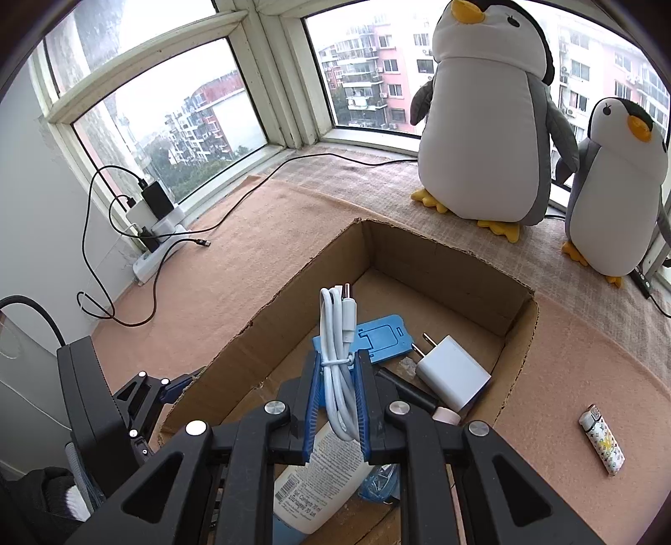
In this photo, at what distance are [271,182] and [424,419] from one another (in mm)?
472

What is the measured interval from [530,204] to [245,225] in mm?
390

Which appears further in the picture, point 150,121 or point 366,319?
point 150,121

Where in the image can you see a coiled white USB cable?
(339, 361)

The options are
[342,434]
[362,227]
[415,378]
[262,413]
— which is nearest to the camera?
[262,413]

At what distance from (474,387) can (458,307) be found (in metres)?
0.079

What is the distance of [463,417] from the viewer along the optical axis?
0.514ft

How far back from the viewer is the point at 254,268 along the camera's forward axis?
31.1 cm

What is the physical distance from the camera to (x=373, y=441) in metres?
0.067

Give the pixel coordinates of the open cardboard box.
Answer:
(520, 336)

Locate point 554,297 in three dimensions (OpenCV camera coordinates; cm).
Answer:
(22.4, 0.6, 19.8)

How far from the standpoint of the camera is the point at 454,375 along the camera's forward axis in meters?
0.158

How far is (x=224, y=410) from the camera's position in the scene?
195 mm

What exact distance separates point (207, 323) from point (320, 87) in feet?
1.666

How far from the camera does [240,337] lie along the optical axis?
0.180m

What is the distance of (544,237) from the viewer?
24.3cm

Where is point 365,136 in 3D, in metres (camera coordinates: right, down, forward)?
(0.057, -0.312, 0.454)

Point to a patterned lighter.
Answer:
(602, 440)

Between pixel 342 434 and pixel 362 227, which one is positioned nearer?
pixel 342 434

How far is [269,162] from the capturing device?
506mm
